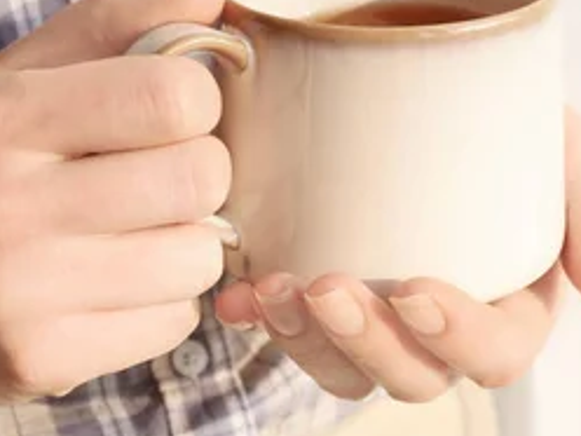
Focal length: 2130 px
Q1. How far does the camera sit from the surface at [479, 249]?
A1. Roughly 55.3cm from the viewpoint.

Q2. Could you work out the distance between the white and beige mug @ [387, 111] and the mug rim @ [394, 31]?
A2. Somewhere around 2.1cm.

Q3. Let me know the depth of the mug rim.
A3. The depth is 52.4cm.

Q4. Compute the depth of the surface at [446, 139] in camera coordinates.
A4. 53.7cm from the camera.

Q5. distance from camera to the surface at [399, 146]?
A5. It's roughly 53.5cm from the lens.

